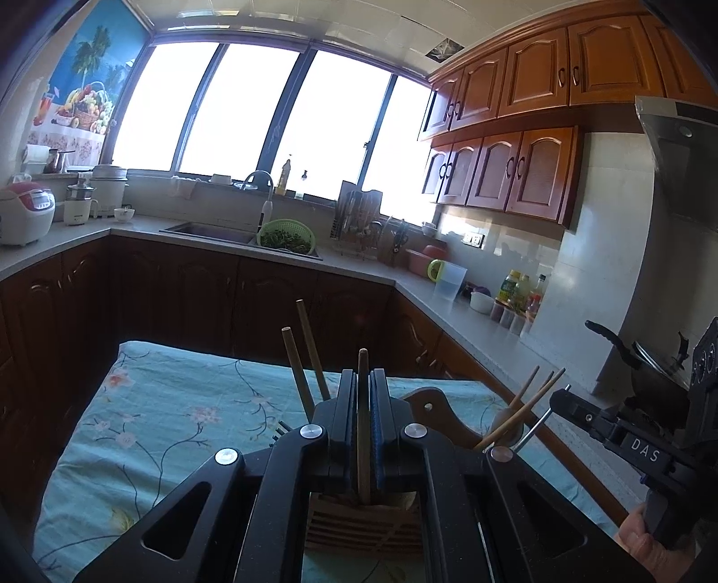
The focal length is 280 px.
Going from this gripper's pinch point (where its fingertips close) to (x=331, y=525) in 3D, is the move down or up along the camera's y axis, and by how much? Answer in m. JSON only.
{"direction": "down", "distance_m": 0.134}

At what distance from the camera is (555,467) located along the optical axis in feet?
1.155

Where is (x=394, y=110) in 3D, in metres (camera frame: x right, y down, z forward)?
(0.223, -1.398, 1.599)

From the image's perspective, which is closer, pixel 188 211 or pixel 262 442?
pixel 262 442

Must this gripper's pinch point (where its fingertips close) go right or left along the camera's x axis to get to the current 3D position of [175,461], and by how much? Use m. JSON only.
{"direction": "left", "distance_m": 0.210}

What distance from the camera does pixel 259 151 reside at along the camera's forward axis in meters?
1.493

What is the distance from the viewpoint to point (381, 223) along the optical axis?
151.7 cm

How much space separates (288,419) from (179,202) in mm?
1573

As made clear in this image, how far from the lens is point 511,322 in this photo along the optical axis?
0.991m

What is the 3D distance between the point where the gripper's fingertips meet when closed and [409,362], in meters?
0.934

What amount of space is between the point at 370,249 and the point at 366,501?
151.0cm

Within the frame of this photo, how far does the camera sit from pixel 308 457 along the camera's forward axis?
71mm

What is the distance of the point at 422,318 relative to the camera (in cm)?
101.1

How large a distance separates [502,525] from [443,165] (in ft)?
5.740

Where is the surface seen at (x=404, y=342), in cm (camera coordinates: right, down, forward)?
(16.3, 14.5, 109.7)

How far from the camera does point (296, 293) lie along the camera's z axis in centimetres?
117.9

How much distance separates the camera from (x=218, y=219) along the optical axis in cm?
140.5

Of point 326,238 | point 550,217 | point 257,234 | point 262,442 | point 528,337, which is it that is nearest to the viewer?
point 262,442

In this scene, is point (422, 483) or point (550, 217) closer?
point (422, 483)

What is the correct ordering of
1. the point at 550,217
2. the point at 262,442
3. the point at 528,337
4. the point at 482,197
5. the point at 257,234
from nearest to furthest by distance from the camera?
the point at 262,442 → the point at 550,217 → the point at 528,337 → the point at 482,197 → the point at 257,234

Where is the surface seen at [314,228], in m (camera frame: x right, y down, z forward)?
(-0.290, -0.461, 1.576)

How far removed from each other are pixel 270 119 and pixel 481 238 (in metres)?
1.546

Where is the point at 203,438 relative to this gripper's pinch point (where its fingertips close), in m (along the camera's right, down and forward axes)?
(-0.194, 0.126, 0.138)

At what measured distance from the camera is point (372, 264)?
4.848 feet

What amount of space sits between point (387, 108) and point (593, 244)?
162.1 cm

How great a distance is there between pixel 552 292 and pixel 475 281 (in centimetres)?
70.7
